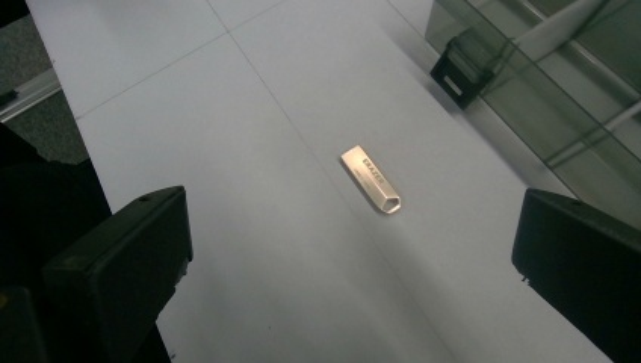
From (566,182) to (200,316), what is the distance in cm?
18.4

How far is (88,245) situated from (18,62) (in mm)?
1432

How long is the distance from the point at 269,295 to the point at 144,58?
16.5 centimetres

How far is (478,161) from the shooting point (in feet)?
0.540

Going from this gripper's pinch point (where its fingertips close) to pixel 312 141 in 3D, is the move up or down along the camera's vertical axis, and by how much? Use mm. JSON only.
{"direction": "up", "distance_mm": 28}

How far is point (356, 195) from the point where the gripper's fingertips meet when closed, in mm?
54

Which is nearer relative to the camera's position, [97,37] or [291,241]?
[291,241]

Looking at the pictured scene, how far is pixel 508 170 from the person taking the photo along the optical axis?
0.161 metres

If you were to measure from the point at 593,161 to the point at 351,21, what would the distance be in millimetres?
143

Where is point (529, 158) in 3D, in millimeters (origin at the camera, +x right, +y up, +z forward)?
(104, 11, 162)

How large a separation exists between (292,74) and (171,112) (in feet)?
0.242

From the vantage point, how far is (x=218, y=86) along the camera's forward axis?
19.3 cm

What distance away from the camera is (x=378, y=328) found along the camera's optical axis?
0.146 m

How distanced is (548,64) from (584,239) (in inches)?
5.69

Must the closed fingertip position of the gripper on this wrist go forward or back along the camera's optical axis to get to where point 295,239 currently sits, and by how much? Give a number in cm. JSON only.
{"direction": "forward", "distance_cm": 5.0}

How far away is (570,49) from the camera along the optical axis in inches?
6.94

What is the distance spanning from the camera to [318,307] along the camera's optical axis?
5.96 inches

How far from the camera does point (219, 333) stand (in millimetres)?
152

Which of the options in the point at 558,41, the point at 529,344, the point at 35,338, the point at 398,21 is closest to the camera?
the point at 35,338

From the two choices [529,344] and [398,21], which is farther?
[398,21]

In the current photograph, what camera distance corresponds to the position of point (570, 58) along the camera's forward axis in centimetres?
17.5

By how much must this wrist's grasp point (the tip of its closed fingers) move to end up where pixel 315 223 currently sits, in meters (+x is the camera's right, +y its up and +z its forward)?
(-0.011, -0.014, 0.051)

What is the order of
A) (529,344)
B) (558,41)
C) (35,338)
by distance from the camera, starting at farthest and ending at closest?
(558,41)
(529,344)
(35,338)

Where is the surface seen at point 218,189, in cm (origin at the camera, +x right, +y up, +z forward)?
(-5.4, -0.5, 17.4)

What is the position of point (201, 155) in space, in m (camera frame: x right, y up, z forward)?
(-0.065, 0.014, 0.181)

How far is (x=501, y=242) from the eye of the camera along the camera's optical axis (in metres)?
0.152

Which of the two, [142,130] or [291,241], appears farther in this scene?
[142,130]
